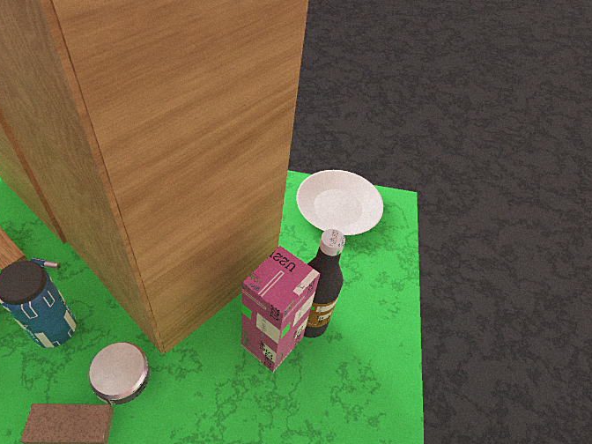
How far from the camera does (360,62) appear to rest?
2.477 m

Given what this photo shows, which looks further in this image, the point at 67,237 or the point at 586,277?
the point at 586,277

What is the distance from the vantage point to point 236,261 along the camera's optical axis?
2.196 feet

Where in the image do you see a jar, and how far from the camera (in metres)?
(35, 303), 0.565 metres

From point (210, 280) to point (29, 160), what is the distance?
31.1cm

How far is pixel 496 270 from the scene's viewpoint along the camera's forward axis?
1683mm

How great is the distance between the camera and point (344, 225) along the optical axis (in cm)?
87.2

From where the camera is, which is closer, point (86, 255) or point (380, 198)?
point (86, 255)

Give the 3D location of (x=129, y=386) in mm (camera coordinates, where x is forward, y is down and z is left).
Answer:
(608, 232, 235)

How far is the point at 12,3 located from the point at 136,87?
0.097m

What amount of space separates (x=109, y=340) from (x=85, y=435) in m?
0.147

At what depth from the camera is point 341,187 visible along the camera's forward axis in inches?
36.74

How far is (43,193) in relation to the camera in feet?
2.213

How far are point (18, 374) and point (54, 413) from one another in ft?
0.333

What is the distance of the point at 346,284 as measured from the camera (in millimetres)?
793

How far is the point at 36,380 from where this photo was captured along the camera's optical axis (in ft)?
2.068

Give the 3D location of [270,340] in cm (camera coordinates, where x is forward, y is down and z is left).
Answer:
(60.7, 16.3, 3.6)

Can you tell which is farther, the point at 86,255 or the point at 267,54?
the point at 86,255

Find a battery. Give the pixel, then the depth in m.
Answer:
[47,263], 0.737 m

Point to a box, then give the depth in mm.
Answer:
[68, 424], 578 mm
